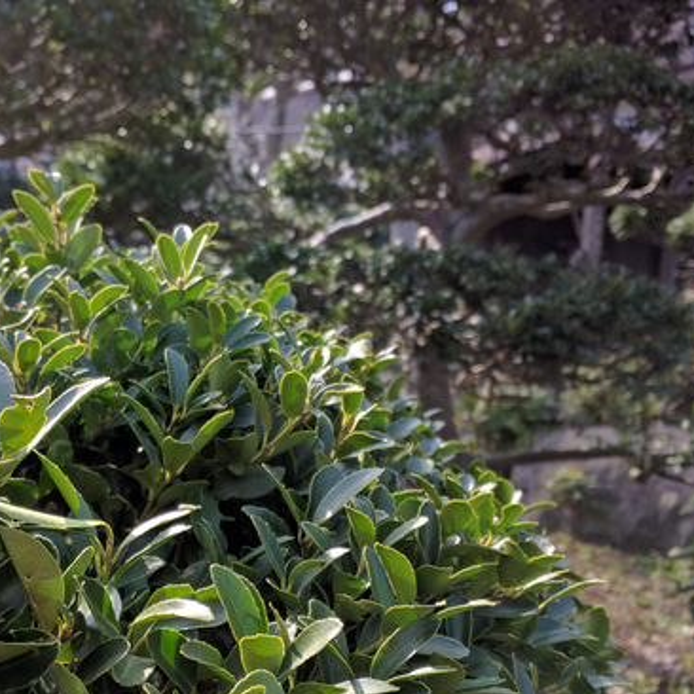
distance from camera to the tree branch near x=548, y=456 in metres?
Relative to the camera, the tree branch near x=548, y=456 sits at a depth of 3.5m.
